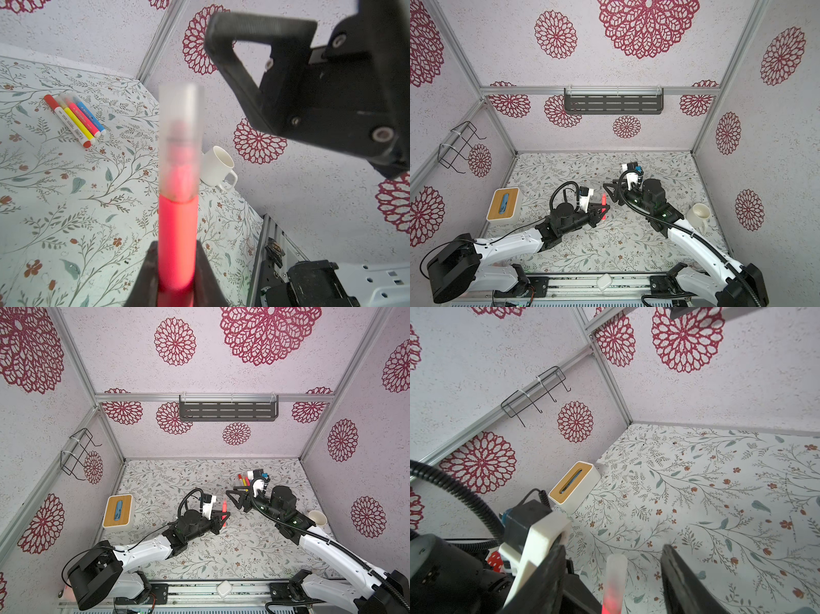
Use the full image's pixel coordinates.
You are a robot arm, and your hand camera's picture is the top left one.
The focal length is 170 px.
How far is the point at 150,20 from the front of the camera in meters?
0.60

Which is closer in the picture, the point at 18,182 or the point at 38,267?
the point at 38,267

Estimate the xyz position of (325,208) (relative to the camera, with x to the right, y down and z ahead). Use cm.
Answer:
(36.5, 16.0, 60.4)

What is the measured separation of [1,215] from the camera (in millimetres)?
178

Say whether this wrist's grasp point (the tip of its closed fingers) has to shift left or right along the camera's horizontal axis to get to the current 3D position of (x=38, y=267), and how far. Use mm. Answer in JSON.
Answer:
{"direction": "left", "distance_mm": 183}

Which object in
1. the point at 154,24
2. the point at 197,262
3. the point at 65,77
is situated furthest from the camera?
the point at 154,24

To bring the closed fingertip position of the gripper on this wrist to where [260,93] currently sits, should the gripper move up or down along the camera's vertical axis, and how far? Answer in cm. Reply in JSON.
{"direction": "up", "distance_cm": 8.4}

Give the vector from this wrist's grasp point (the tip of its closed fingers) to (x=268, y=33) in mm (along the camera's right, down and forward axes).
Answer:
(50, -111, 7)

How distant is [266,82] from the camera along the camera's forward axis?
0.13 m

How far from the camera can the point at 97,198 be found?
27.9 centimetres

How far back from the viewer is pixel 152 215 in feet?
1.10

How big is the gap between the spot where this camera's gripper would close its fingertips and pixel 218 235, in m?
0.36

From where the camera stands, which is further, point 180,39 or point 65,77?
point 180,39

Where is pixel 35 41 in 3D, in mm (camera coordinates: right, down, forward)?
(-441, -275, 378)

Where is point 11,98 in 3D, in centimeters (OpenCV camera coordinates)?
(-37.5, -10.0, 27.5)

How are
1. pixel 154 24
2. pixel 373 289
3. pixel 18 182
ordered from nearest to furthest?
1. pixel 18 182
2. pixel 373 289
3. pixel 154 24

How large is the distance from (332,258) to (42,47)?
3.442 feet

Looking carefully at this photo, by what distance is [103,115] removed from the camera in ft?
1.37

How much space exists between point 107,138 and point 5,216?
0.752 feet

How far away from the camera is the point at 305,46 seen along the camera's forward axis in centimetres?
12.0

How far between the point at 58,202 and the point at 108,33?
530 mm

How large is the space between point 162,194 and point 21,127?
1.226ft

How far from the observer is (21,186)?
20.9 cm

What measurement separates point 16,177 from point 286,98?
347 mm

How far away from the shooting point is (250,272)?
0.43 meters

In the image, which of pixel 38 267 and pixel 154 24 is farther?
pixel 154 24

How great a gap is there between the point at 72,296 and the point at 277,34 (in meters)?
0.31
